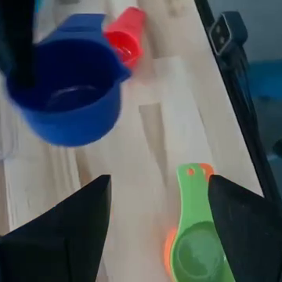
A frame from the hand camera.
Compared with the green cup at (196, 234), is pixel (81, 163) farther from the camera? yes
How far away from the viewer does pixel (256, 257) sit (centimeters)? roughly 7.1 cm
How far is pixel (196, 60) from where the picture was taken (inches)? roughly 15.0 in
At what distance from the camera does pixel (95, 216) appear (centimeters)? roughly 7.9 cm
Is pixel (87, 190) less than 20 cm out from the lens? yes
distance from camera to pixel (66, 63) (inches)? roughly 7.5 in
